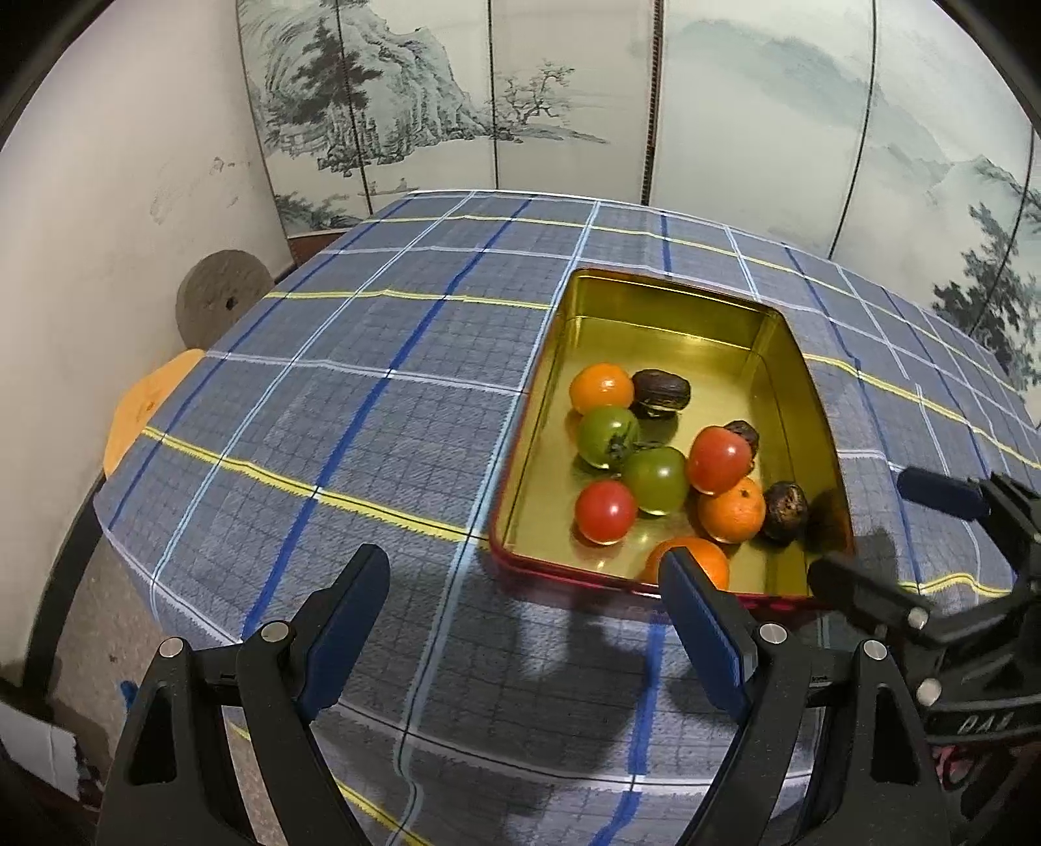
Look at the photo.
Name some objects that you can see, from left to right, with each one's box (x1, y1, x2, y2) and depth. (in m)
1. gold tray: [491, 269, 852, 598], 0.292 m
2. orange fruit: [569, 363, 634, 415], 0.232 m
3. red tomato: [575, 480, 638, 545], 0.184 m
4. green tomato: [576, 406, 639, 469], 0.206 m
5. green tomato: [621, 446, 689, 515], 0.192 m
6. dark dried mushroom: [632, 369, 691, 416], 0.233 m
7. orange fruit: [642, 536, 729, 590], 0.160 m
8. red tomato: [686, 426, 753, 495], 0.174 m
9. orange fruit: [697, 477, 766, 543], 0.179 m
10. dark dried mushroom: [723, 420, 760, 459], 0.200 m
11. dark dried mushroom: [761, 482, 809, 545], 0.185 m

